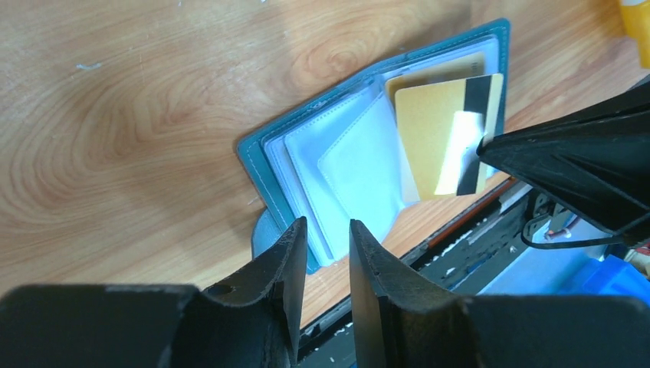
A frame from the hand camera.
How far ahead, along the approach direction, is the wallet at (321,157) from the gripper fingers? Roughly 35mm ahead of the tips.
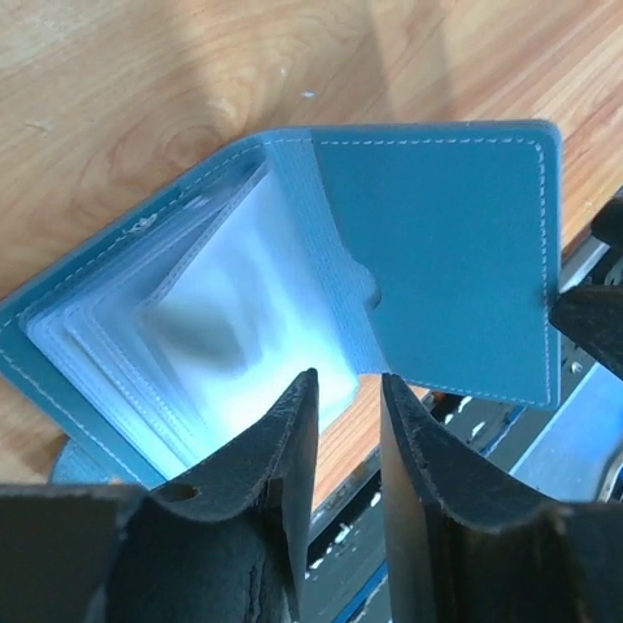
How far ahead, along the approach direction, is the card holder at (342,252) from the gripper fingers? Roughly 39mm ahead of the tips.
